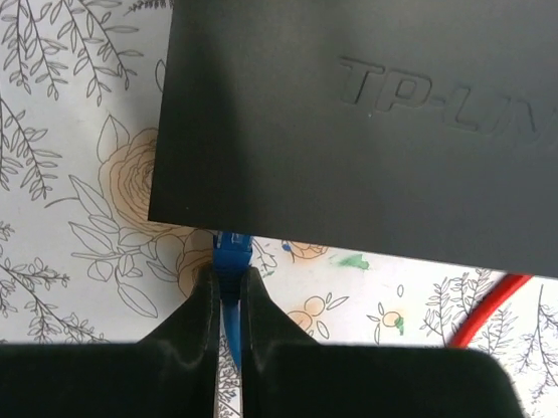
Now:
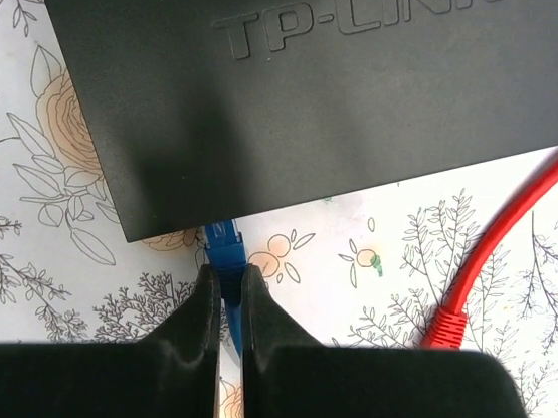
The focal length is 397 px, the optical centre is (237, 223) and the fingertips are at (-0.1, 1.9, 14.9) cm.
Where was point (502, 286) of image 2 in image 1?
[506, 346]
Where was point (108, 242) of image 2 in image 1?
[153, 297]
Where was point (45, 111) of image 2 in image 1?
[108, 175]
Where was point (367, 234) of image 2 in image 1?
[395, 299]
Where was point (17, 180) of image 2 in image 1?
[71, 237]
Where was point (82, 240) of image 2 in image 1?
[128, 294]
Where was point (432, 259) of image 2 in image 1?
[449, 322]
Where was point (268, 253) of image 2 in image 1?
[304, 312]
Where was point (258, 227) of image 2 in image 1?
[299, 289]
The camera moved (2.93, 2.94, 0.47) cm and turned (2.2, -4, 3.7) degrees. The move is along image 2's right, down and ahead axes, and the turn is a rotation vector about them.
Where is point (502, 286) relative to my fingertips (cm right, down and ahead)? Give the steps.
In image 1: (506, 346)
Lens distortion: small
With the camera's turn undone = (506, 346) rotated by (-2.2, 4, -3.7) degrees = (561, 350)
Parallax in y = 350 - 286 = 64 px
Pixels from centre = 350 - 223 = 127 px
Depth = (focal length · move down - pixels from centre · move ahead) / parallax = (397 · 2.94 - 127 · 0.47) / 64 = (1167.18 - 59.69) / 64 = 1107.49 / 64 = 17.3 cm
Right of the camera ≈ 11.7 cm
Down from the camera ≈ 2.8 cm
From the fingertips = (right, down, depth) - fingertips = (11.7, 2.8, 17.3) - (-0.1, 1.9, 14.9) = (11.8, 0.9, 2.4) cm
Between the fingers? no
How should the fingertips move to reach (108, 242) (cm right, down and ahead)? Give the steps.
In image 1: (153, 297)
Lens distortion: small
With the camera's turn undone = (153, 297) rotated by (-2.2, 4, -3.7) degrees = (186, 316)
Parallax in x = 186 - 108 = 78 px
Pixels from centre = 186 - 237 = -51 px
Depth = (focal length · move right - pixels from centre · move ahead) / parallax = (397 · 2.93 - (-51) · 0.47) / 78 = (1163.21 - (-23.97)) / 78 = 1187.18 / 78 = 15.2 cm
Right of the camera = (x - centre x) · depth / focal length = (108 - 237) · 15.2 / 397 = -4.9 cm
Down from the camera = (y - centre y) · depth / focal length = (242 - 223) · 15.2 / 397 = 0.7 cm
From the fingertips = (right, down, depth) - fingertips = (-4.9, 0.7, 15.2) - (-0.1, 1.9, 14.9) = (-4.8, -1.2, 0.3) cm
Between the fingers? maybe
